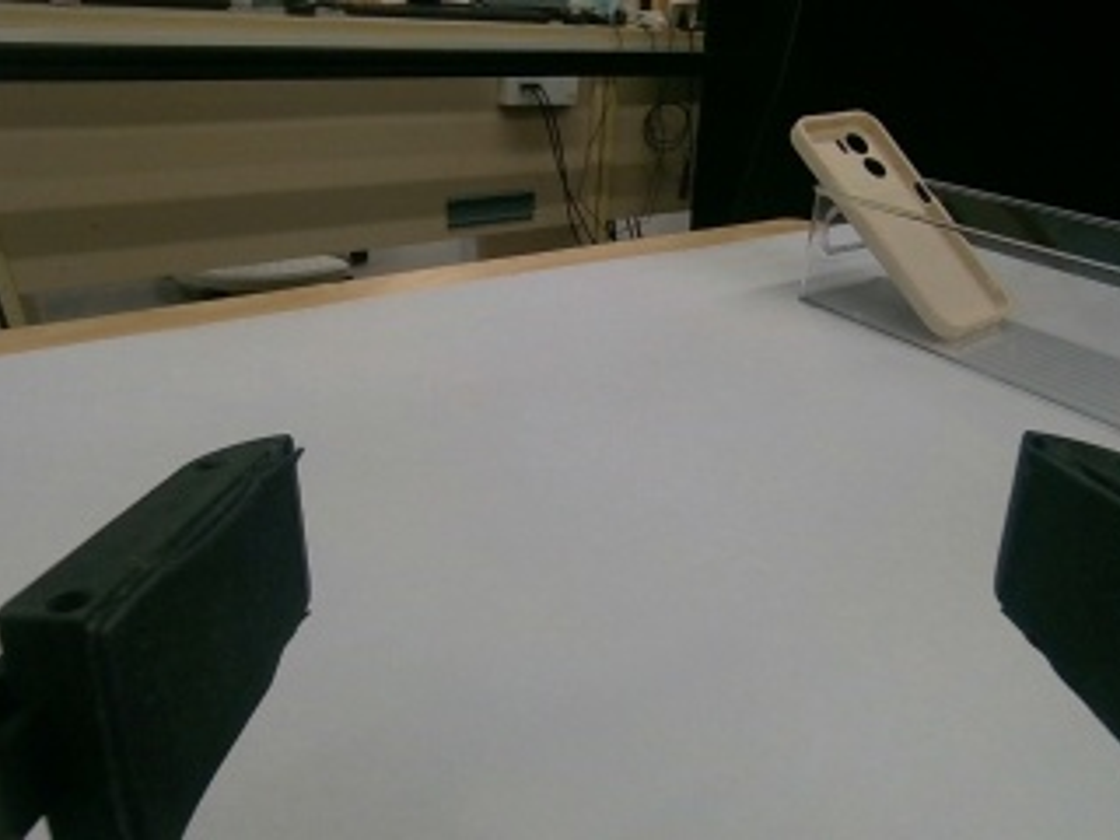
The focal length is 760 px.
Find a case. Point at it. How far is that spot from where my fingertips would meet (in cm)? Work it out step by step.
Where the fingertips would meet: pixel (633, 470), depth ≈ 11.4 cm
Case: pixel (894, 222), depth ≈ 46.6 cm
Forward = object depth − fingertip depth = 46.6 − 11.4 = 35.2 cm
Right of the fingertips ≈ 19.1 cm
Down from the fingertips ≈ -13.0 cm
Total distance = √(forward² + right² + down²) = √(35.2² + 19.1² + (-13.0)²) = 42.1 cm
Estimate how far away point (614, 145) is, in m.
1.75
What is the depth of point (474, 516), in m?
0.28
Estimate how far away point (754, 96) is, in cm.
143.9
